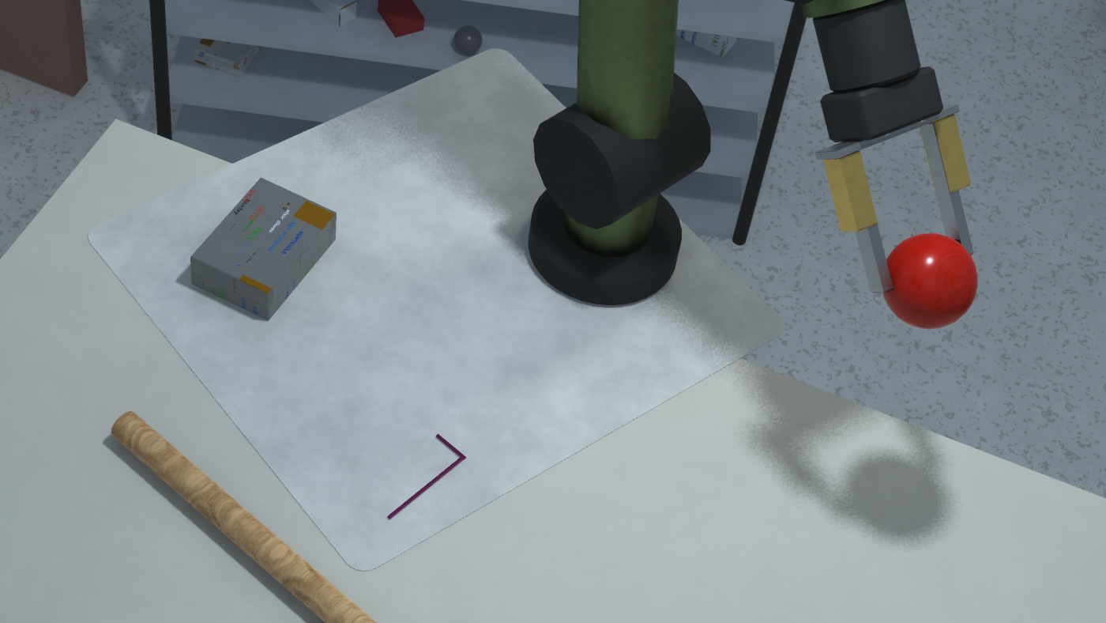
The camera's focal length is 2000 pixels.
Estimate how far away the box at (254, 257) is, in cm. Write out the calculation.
Real span ≈ 11.5 cm
Opposite edges: (222, 297), (304, 198)
Span in pixels = sqrt((304 - 222)^2 + (297 - 198)^2) = 129 px
Distance from the camera = focal length * real span / span in pixels = 2000 * 11.5 / 129 = 178.3 cm
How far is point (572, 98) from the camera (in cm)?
292.0
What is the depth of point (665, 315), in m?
1.735
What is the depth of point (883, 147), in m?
3.129
